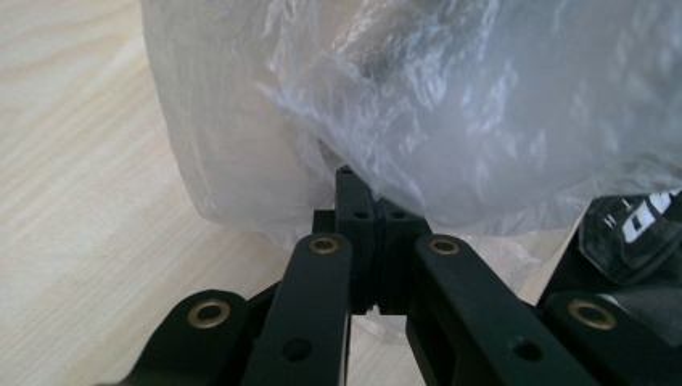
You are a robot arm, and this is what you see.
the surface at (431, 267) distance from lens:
71 millimetres.
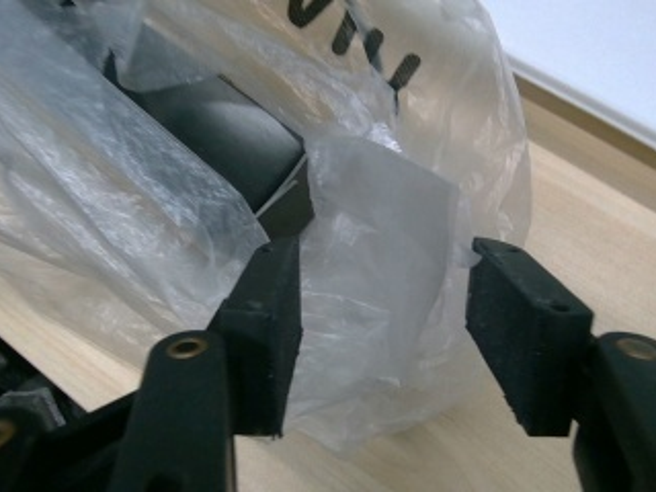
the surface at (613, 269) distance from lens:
176 millimetres.
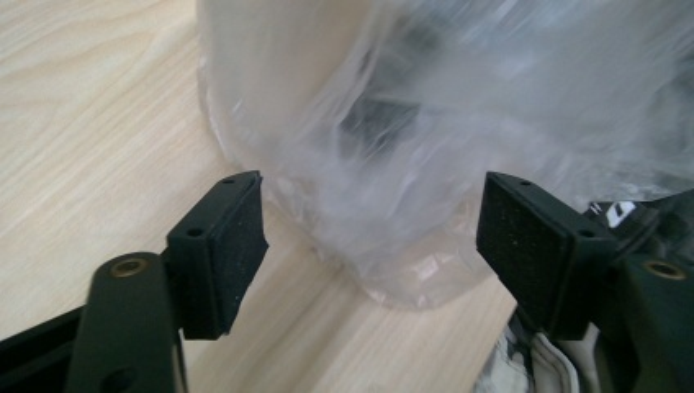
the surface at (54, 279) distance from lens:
142 millimetres.
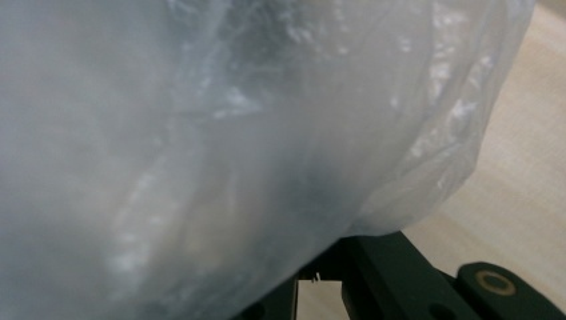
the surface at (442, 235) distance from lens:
123 millimetres.
